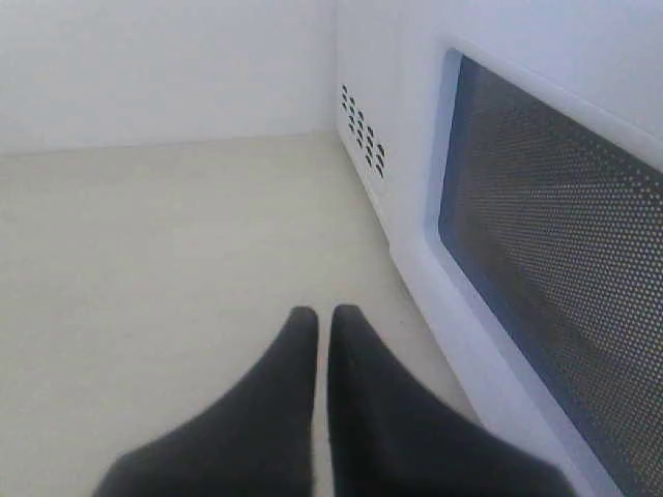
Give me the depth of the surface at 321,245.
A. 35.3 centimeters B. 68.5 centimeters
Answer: A. 35.3 centimeters
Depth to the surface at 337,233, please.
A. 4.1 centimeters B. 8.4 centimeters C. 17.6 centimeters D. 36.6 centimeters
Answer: D. 36.6 centimeters
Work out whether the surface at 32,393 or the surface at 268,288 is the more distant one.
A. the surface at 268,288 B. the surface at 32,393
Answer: A. the surface at 268,288
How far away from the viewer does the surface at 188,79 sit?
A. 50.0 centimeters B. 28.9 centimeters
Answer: A. 50.0 centimeters
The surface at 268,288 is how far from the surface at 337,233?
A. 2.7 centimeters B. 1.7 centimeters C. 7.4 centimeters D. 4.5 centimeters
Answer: C. 7.4 centimeters
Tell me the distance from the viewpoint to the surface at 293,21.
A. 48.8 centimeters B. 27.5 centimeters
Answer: A. 48.8 centimeters
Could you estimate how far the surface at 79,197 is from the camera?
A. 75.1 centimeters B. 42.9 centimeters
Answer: B. 42.9 centimeters
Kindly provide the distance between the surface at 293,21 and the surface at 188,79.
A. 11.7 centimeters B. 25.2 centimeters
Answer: A. 11.7 centimeters
